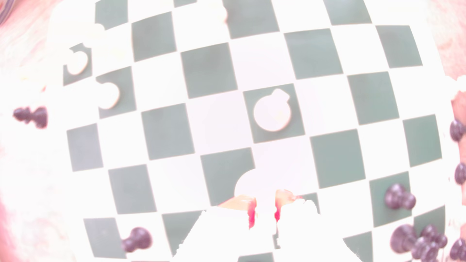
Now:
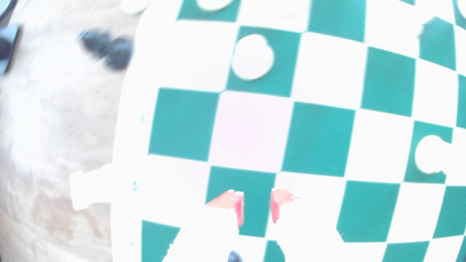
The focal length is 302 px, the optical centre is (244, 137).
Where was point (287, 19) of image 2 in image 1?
[121, 59]
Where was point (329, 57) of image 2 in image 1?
[152, 74]
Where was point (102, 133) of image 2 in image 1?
[43, 171]
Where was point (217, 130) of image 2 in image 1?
[97, 149]
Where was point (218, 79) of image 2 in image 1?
[91, 115]
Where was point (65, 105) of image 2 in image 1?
[22, 160]
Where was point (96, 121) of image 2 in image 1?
[39, 165]
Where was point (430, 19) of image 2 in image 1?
[241, 1]
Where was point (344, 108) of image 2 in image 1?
[169, 106]
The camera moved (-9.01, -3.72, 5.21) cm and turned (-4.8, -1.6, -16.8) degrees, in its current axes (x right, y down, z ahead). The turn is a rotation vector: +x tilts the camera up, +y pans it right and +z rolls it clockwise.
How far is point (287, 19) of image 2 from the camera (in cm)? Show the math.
Same point in image 1: (121, 59)
Lens distortion: too large to triangulate
Depth by eye ≈ 15.5 cm
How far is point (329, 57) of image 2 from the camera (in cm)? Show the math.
Same point in image 1: (152, 74)
Lens distortion: too large to triangulate
Depth by eye ≈ 15.4 cm
